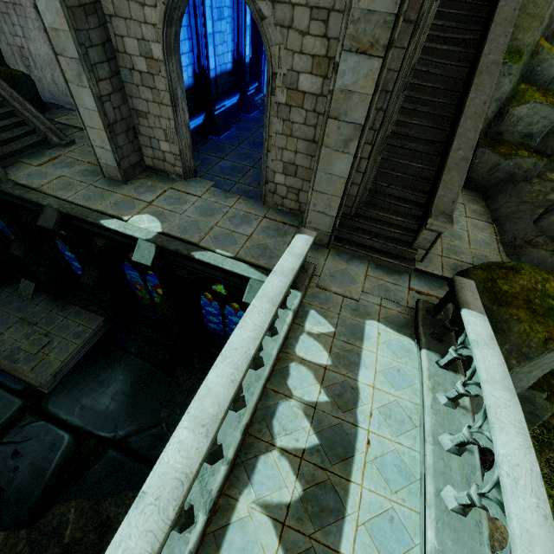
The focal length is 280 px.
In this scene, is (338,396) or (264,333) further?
(338,396)

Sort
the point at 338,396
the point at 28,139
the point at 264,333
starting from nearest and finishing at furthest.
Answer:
the point at 264,333 < the point at 338,396 < the point at 28,139

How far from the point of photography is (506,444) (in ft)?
9.39

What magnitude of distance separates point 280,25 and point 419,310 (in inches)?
255

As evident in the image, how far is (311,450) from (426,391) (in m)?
2.09

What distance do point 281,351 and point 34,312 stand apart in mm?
13141

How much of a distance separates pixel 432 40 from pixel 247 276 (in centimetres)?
855

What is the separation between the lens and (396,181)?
24.7ft

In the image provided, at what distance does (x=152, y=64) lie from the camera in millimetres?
6918

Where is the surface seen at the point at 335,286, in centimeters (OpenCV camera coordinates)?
(139, 24, 660)

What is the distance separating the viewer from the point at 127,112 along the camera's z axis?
7957mm

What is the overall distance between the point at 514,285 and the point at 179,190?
30.0 feet

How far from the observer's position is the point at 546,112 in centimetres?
870

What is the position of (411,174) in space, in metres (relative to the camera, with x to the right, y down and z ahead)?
(3.60, -2.74, 7.40)

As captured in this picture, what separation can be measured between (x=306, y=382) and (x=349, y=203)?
4751 mm

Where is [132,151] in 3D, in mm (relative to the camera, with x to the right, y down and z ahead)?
(-4463, -3900, 8578)

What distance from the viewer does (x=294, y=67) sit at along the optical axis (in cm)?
589

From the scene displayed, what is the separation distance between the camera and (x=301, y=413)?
14.1ft

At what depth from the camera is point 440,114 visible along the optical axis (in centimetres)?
744

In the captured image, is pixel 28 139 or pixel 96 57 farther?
pixel 28 139

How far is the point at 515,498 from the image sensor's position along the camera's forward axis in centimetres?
254

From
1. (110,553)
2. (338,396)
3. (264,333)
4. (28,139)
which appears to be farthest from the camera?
(28,139)
